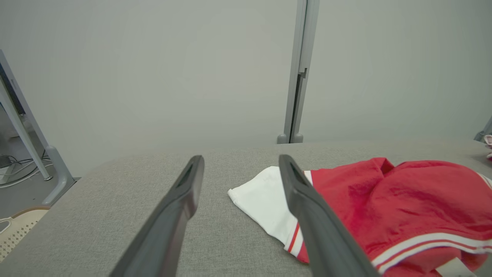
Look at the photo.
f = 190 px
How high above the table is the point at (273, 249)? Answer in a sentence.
Measured up from the table, the point at (273, 249) is at 0.0 centimeters.
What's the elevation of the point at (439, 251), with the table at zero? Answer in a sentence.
Relative to the table, the height of the point at (439, 251) is 2.1 centimeters.
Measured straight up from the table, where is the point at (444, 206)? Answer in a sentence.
Relative to the table, the height of the point at (444, 206) is 4.1 centimeters.
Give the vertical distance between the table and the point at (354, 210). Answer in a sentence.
The point at (354, 210) is 2.8 centimeters above the table.
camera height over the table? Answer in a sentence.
The camera is 21.8 centimeters above the table.
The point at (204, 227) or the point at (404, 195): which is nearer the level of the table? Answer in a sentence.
The one that's lower is the point at (204, 227).
